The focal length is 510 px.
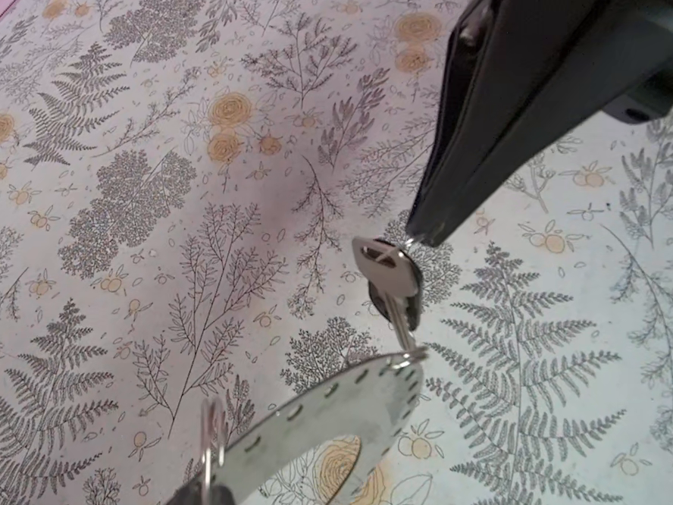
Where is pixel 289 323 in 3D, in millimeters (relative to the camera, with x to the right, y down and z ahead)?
(-34, 44, 347)

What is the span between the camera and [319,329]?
346 mm

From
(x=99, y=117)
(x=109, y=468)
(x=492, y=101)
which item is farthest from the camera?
(x=99, y=117)

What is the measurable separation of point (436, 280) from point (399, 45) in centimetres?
21.7

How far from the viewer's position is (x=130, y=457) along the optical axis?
11.90 inches

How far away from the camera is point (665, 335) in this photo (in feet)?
1.153

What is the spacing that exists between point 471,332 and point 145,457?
21.4 centimetres

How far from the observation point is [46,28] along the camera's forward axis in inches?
19.91

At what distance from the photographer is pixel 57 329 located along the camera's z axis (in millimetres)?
339

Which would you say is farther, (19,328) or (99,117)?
(99,117)

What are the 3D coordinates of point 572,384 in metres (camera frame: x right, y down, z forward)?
(0.126, 0.068, 0.336)

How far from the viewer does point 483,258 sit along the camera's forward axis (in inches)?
14.69

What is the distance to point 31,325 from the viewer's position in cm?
34.0

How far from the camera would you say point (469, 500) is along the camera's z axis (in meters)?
0.304

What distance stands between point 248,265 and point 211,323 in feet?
0.158

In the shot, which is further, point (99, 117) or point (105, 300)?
point (99, 117)

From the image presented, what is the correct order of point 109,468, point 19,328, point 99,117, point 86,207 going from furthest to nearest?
point 99,117 → point 86,207 → point 19,328 → point 109,468

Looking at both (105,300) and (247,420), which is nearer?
(247,420)

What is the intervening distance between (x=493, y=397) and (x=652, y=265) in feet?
0.428

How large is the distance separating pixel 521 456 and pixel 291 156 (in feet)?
0.787

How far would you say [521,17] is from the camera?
0.492 ft

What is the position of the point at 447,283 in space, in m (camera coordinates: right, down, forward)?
(0.067, 0.018, 0.364)

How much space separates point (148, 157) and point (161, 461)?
9.20 inches
